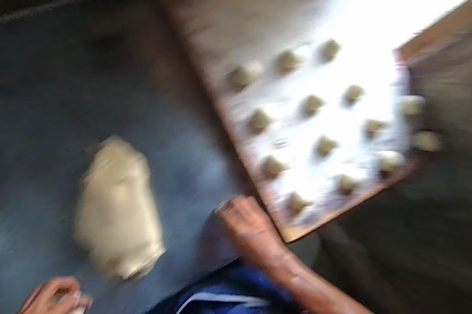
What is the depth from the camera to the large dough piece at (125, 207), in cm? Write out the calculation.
Edge pixels: (109, 137), (138, 277)
True span parallel to the image plane ≈ 26.0 cm
Span in pixels = √((138 − 109)² + (277 − 137)²) = 143 px
Focal length ≈ 230 px
Distance from the camera = focal length × true span / span in pixels = 230 × 26.0 / 143 = 41.8 cm
